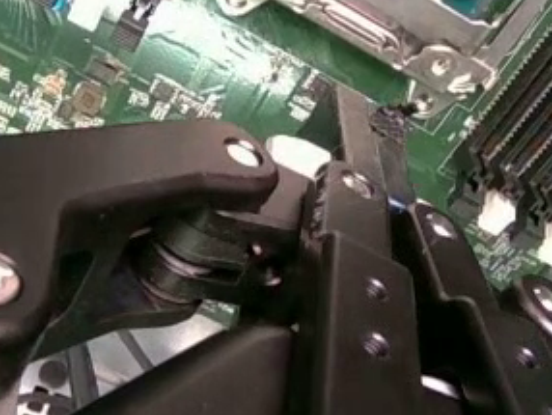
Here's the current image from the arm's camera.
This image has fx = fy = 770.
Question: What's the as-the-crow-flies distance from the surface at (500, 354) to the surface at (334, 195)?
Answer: It's about 3.6 cm.

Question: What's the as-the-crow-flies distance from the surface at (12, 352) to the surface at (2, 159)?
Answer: It's about 2.6 cm.

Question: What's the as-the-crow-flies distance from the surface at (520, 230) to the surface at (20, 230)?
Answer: It's about 15.2 cm.

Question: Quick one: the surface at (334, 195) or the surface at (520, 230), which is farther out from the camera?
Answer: I'd go with the surface at (520, 230).

